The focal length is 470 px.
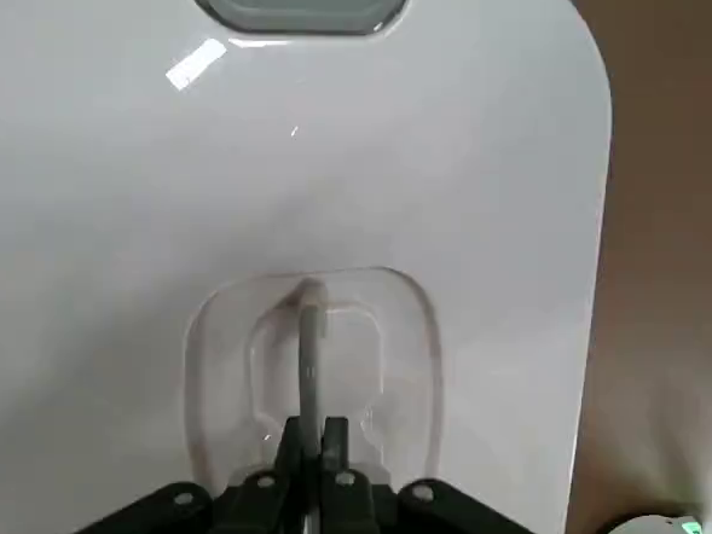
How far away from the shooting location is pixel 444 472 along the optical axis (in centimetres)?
19.2

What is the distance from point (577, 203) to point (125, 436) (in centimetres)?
18.2

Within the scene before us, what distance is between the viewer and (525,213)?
6.74 inches

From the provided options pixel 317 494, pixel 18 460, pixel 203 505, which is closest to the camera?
pixel 203 505

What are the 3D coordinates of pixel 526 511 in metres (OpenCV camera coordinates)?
(0.080, 0.115, 0.219)

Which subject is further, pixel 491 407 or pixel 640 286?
pixel 640 286

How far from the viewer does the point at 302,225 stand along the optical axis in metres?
0.16

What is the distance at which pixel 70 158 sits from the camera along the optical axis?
13.8 centimetres

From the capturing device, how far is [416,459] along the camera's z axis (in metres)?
0.18

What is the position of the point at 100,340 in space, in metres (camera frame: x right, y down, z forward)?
(-0.083, 0.024, 0.150)

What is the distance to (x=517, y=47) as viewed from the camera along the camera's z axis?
6.25 inches

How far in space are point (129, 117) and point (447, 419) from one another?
156 mm

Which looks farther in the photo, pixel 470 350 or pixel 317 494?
pixel 470 350

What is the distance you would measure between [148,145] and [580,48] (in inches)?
5.91

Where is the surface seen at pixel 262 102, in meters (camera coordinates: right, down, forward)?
(-0.029, -0.051, 0.143)

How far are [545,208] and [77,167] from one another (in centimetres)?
15.7

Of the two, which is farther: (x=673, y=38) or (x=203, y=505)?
(x=673, y=38)

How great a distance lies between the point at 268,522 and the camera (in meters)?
0.09

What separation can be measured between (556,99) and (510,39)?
0.03 meters

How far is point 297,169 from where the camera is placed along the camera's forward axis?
0.15m

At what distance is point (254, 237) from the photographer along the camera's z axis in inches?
6.05

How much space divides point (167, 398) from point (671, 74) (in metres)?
0.40

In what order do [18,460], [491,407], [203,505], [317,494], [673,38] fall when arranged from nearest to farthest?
1. [203,505]
2. [317,494]
3. [18,460]
4. [491,407]
5. [673,38]
